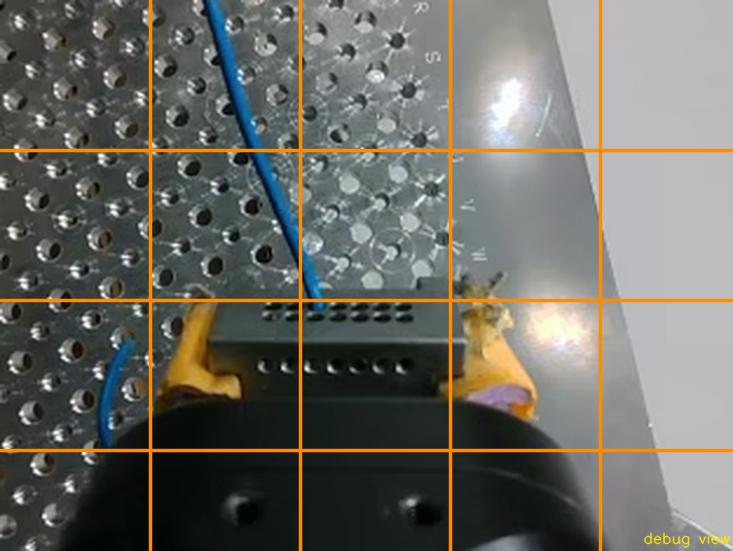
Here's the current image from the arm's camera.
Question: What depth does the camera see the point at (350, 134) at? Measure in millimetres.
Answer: 278

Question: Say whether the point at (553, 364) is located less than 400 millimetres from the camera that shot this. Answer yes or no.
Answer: yes

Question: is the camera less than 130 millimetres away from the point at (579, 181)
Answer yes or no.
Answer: no

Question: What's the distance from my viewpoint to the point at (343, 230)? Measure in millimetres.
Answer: 276

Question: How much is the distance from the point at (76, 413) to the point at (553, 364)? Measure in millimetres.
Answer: 187

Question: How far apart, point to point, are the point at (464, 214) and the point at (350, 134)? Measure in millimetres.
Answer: 55

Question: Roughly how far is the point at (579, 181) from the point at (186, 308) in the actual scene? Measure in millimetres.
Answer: 163

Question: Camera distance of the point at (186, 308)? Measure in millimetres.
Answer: 271

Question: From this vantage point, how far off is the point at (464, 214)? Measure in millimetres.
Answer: 279

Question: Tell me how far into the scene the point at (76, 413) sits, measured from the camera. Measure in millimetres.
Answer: 267

